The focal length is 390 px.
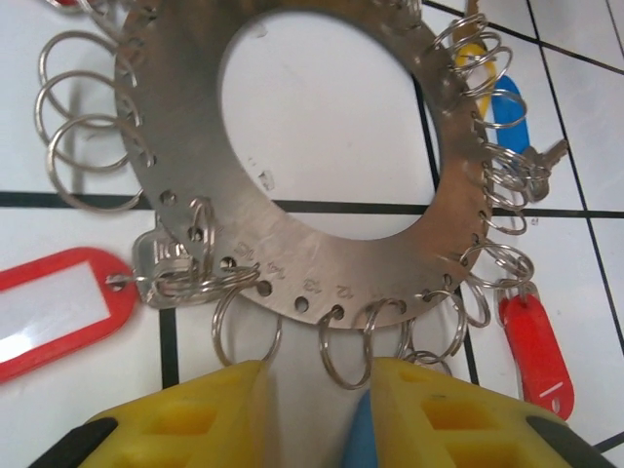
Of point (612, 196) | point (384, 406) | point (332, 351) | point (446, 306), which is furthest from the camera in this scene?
point (612, 196)

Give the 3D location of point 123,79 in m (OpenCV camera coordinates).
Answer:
(-0.049, -0.042, 0.100)

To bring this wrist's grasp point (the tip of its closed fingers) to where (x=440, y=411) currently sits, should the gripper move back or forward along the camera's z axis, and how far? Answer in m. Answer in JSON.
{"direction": "back", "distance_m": 0.022}

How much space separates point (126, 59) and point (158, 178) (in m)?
0.033

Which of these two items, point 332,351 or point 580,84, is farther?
point 580,84

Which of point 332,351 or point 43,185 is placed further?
point 332,351

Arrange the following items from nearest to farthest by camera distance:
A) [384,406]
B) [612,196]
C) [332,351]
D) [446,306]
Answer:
[384,406]
[332,351]
[446,306]
[612,196]

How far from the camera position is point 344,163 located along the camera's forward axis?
130 millimetres

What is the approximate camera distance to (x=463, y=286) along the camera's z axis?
14.2 cm

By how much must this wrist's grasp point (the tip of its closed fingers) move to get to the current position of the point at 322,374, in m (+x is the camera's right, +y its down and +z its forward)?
(0.001, 0.004, 0.015)

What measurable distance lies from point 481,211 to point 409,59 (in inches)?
2.65

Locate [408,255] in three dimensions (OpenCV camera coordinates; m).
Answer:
(0.032, 0.006, 0.127)

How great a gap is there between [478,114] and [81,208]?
0.152m

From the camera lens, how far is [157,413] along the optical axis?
0.220 feet

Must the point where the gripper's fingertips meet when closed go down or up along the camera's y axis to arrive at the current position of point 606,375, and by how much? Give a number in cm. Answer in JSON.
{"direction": "down", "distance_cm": 2.6}

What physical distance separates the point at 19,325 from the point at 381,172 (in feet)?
0.365

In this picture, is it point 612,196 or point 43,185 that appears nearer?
point 43,185

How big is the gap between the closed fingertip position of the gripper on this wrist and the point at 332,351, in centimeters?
1.9

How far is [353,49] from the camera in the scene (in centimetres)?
14.5

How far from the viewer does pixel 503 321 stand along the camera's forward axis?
14.6 cm

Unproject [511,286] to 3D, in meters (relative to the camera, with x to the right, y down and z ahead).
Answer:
(0.078, 0.019, 0.150)

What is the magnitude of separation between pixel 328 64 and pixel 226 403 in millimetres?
116

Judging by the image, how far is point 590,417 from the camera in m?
0.156

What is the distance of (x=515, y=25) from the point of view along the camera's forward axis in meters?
0.204

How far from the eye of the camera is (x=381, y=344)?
0.119m

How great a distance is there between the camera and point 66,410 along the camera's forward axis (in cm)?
8.1

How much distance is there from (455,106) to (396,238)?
7.1 centimetres
